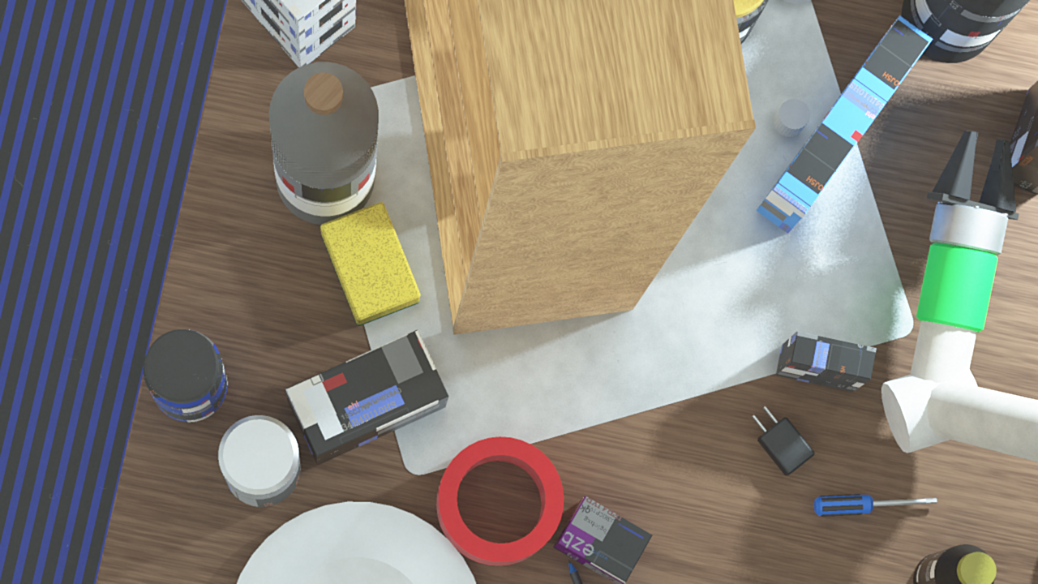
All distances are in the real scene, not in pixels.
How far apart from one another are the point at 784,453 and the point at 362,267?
40.4 centimetres

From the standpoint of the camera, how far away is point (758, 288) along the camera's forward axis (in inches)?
92.98

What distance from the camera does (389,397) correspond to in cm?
224.6

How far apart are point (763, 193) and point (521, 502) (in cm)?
35.4

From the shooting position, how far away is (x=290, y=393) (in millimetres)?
2241

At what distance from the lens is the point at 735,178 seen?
237.7 cm

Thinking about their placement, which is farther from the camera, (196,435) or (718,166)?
(196,435)

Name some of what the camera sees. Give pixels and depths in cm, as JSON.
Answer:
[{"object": "can", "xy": [259, 461], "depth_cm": 218.5}, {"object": "box", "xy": [602, 541], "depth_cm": 226.1}]

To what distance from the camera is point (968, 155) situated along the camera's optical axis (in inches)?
88.92

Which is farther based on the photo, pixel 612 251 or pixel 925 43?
pixel 925 43

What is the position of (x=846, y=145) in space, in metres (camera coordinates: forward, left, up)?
(2.296, -0.284, 0.127)

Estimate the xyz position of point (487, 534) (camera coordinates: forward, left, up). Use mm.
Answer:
(2309, 27, -212)

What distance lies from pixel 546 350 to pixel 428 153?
0.20m

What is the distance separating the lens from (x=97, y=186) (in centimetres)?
328.6

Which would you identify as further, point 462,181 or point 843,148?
point 843,148

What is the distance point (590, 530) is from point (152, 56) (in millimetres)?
1279

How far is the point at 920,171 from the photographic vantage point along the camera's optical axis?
7.844 ft

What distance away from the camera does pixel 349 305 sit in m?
2.33
